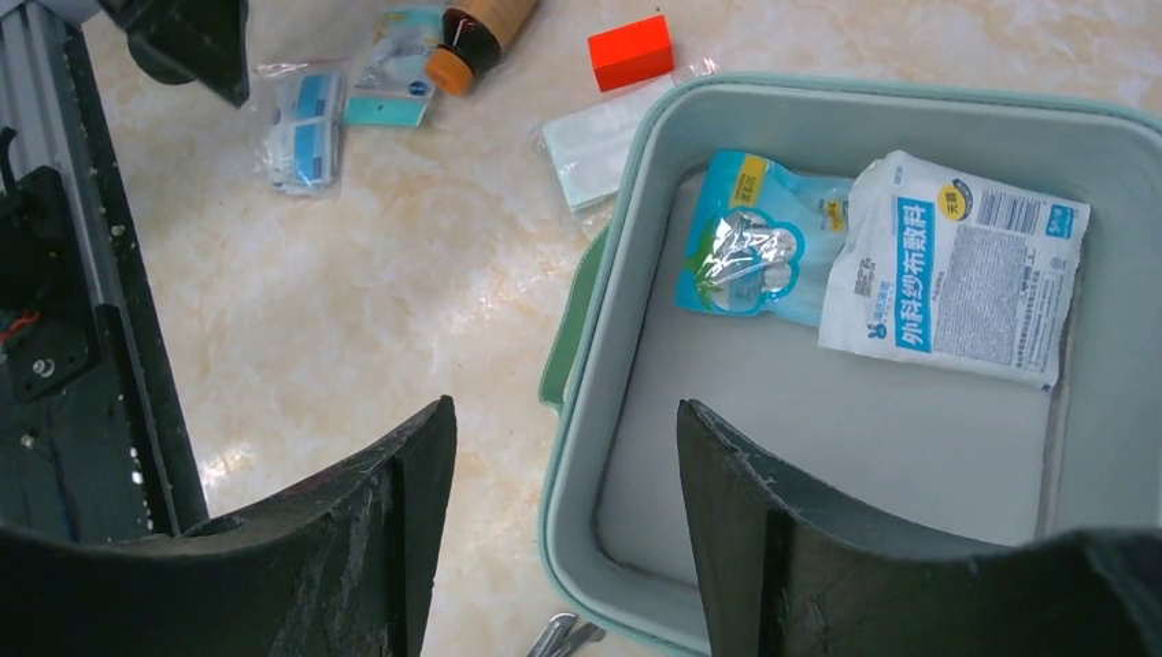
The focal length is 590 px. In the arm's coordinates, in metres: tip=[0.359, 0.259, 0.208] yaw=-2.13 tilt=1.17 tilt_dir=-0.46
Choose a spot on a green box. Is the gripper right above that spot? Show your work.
Green box: at (892, 93)
Where the gripper would land: (642, 465)
Error right in the picture ≈ 0.124 m
Error up in the picture ≈ 0.153 m
Picture right, in the arm's axes = (cos(yaw), sin(yaw)) = (cos(-2.13), sin(-2.13)) = (-0.531, -0.848)
Picture up, in the arm's axes = (-sin(yaw), cos(yaw)) = (0.848, -0.531)
Move = error right · picture right + error up · picture up = 0.124 · (-0.531, -0.848) + 0.153 · (0.848, -0.531) = (0.064, -0.186) m
Target = tip + move = (0.359, 0.259) + (0.064, -0.186) = (0.423, 0.073) m
Distance to move = √(0.064² + (-0.186)²) = 0.197 m
Lined up (within 0.02 m)? 0.197 ≥ 0.02, so no
